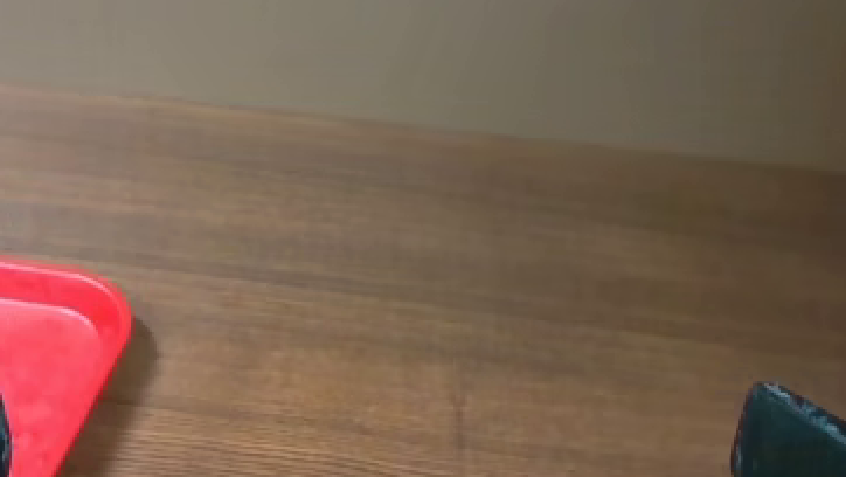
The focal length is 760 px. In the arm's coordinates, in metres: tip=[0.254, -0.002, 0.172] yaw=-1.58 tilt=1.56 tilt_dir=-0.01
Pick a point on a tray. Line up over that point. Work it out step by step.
Tray: pixel (43, 335)
Going straight down, the gripper lands: below the picture
Gap right in the picture ≈ -0.136 m
Gap up in the picture ≈ 0.211 m
Picture right, in the arm's axes = (cos(yaw), sin(yaw)) = (cos(-1.58), sin(-1.58)) = (-0.009, -1.000)
Picture up, in the arm's axes = (-sin(yaw), cos(yaw)) = (1.000, -0.009)
Move = gap right * picture right + gap up * picture up = -0.136 * (-0.009, -1.000) + 0.211 * (1.000, -0.009) = (0.212, 0.134) m
Goal = tip + move = (0.254, -0.002) + (0.212, 0.134) = (0.466, 0.132) m
Length of the move = sqrt(0.212^2 + 0.134^2) = 0.251 m
Lined up to begin with (within 0.02 m)? 0.251 >= 0.02, so no
